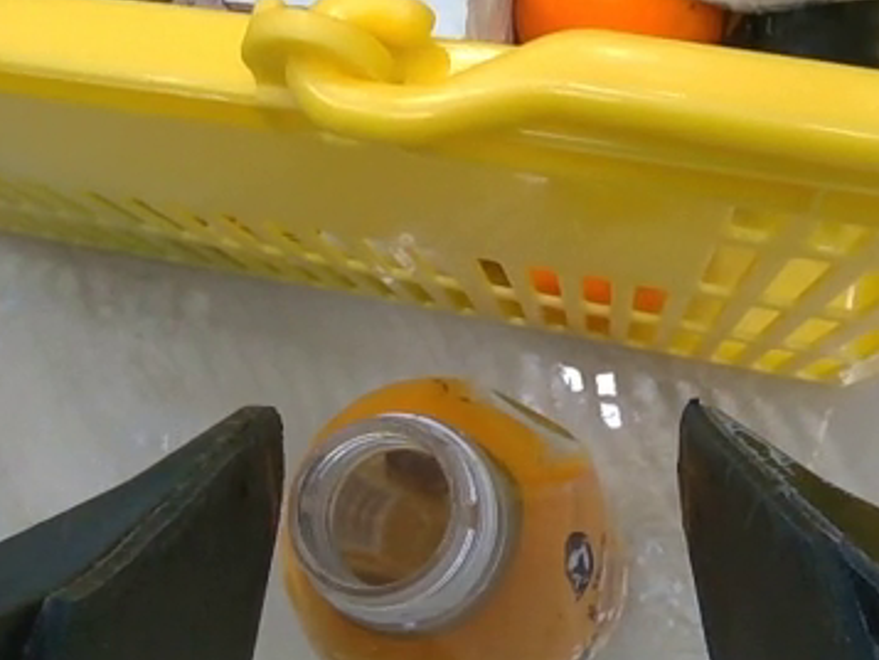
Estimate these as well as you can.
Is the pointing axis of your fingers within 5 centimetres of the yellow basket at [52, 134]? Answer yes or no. no
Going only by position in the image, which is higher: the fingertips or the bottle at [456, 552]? The fingertips are higher in the image.
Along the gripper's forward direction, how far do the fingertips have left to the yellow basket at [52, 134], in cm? 9 centimetres ahead.
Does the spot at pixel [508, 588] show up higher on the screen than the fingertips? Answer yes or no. No.
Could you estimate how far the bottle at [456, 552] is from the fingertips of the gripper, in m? The gap is 0.02 metres.
